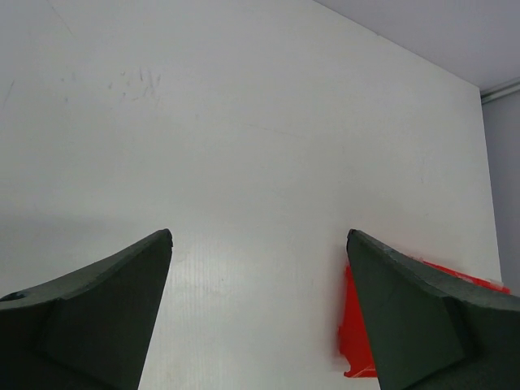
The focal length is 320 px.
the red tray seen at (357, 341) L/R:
right
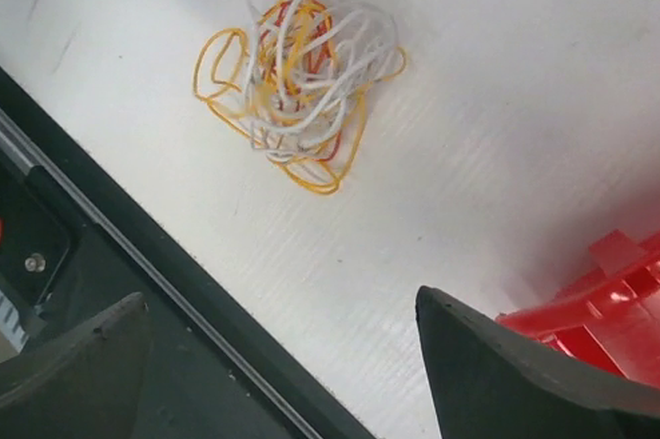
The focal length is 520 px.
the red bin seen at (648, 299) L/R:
right
